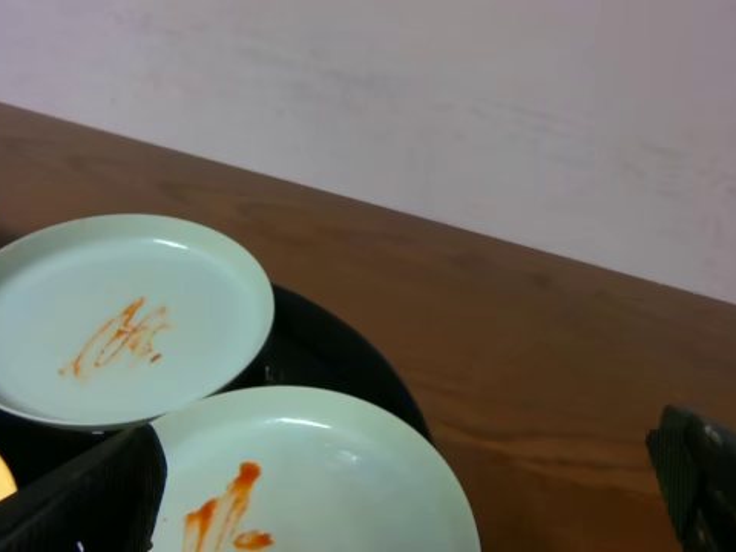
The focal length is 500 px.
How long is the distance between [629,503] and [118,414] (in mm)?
309

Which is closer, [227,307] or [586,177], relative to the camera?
[227,307]

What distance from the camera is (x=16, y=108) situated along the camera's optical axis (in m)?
0.658

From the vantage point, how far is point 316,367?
0.344m

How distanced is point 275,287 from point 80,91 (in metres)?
0.453

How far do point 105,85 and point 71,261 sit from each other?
371mm

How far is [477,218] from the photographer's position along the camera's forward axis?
0.601 metres

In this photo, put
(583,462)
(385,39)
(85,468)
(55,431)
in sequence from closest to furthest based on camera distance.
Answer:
(85,468) < (55,431) < (583,462) < (385,39)

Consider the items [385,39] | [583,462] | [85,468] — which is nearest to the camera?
[85,468]

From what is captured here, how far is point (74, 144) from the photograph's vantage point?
1.958 ft

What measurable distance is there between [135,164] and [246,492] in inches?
17.82

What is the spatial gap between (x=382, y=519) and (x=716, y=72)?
0.531 meters

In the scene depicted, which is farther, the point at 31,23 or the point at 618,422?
the point at 31,23

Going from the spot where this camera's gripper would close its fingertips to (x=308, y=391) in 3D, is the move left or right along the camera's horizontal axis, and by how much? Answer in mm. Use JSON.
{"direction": "left", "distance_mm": 38}

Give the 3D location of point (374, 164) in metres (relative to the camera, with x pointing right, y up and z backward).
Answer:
(0.009, 0.133, -0.597)

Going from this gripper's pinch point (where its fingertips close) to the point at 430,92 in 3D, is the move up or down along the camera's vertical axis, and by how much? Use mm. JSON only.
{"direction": "up", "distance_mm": 237}

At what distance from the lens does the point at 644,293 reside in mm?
564

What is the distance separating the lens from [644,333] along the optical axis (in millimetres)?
488

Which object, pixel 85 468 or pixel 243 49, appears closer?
pixel 85 468

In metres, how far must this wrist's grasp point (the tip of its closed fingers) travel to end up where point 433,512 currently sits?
0.181

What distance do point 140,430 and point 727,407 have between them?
0.481 m

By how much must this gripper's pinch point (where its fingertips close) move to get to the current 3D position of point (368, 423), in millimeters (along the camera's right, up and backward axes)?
(-4, -50, -188)

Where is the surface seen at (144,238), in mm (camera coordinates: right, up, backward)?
(-168, 28, -383)

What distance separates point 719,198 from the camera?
536 millimetres

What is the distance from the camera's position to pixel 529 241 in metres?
0.603

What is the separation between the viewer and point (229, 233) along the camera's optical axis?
1.607 ft

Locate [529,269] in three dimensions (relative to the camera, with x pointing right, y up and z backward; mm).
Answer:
(184, 8, -557)
